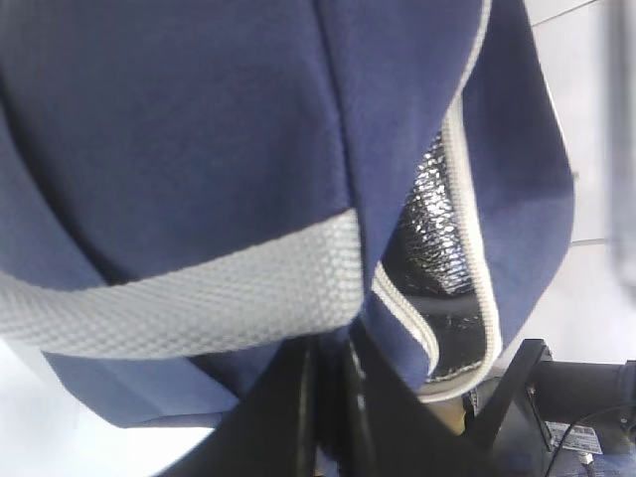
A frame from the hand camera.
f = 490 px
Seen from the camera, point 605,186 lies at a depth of 945 mm.
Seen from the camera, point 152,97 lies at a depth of 92 mm.
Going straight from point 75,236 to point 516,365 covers 600 mm.
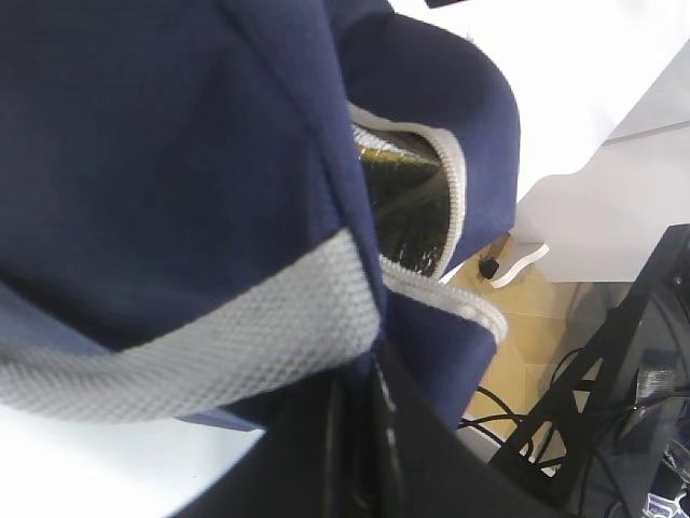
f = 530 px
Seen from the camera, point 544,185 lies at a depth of 1248 mm.
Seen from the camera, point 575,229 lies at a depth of 1316 mm.
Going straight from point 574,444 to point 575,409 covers 36 mm.
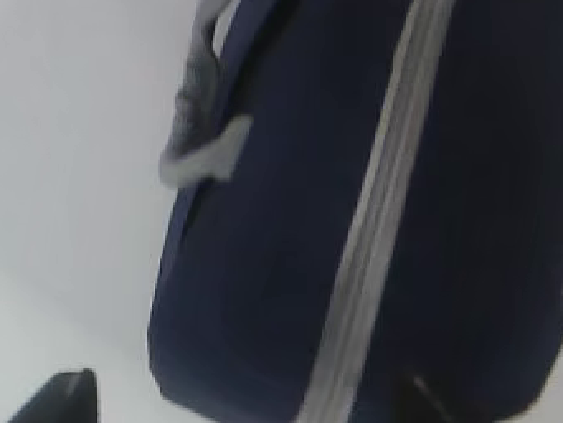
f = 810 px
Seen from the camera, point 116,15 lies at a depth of 468 mm.
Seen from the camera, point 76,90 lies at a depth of 460 mm.
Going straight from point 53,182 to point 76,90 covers 55 mm.
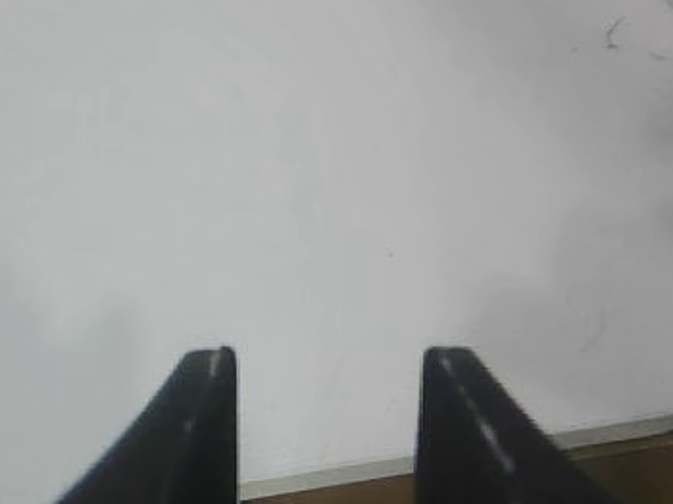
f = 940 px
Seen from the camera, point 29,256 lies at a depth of 400 mm.
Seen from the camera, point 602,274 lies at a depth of 376 mm.
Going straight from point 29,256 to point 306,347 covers 127 mm.
